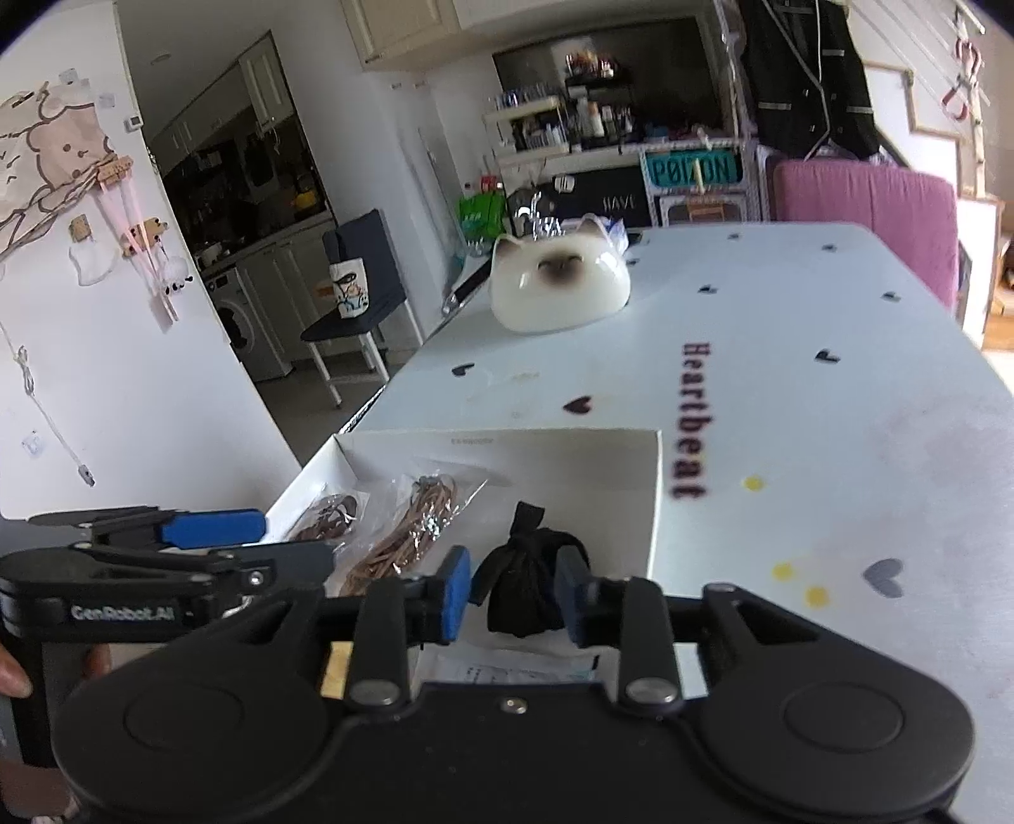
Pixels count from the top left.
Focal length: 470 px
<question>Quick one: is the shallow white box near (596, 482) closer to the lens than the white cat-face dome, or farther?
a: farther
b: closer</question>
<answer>b</answer>
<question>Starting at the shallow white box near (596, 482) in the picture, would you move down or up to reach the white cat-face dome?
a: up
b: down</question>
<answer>a</answer>
